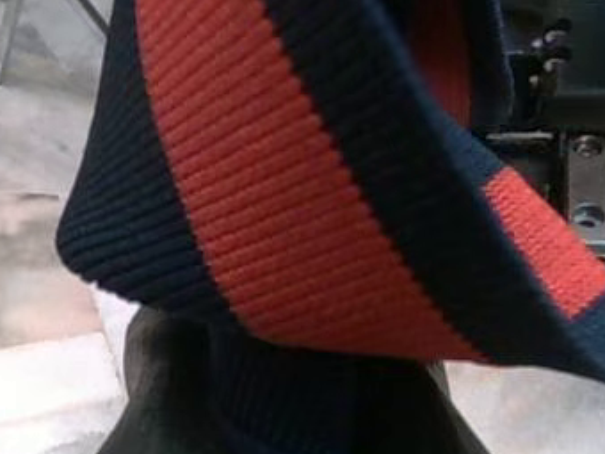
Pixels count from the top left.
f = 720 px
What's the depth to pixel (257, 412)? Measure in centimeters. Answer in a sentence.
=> The camera is separated from pixel (257, 412) by 6.0 cm.
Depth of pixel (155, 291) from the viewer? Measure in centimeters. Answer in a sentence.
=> From the viewpoint of this photo, pixel (155, 291) is 6.1 cm away.
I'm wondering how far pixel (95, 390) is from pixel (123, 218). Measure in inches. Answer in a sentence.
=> From pixel (123, 218) to pixel (95, 390) it is 34.9 in.
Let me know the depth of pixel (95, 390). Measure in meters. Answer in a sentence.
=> Relative to the camera, pixel (95, 390) sits at a depth of 0.886 m.
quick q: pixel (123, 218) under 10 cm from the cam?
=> Yes.
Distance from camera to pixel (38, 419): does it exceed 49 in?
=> No.
